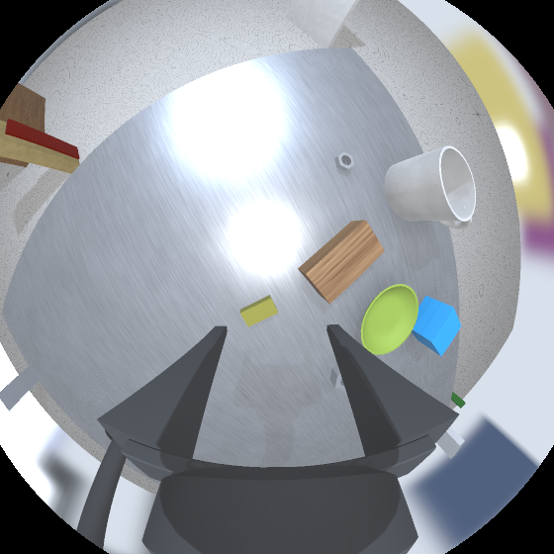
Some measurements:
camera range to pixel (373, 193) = 21.8 cm
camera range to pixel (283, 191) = 20.4 cm
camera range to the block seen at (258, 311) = 21.5 cm
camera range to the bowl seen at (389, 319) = 25.6 cm
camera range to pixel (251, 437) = 27.8 cm
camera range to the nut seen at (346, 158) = 20.0 cm
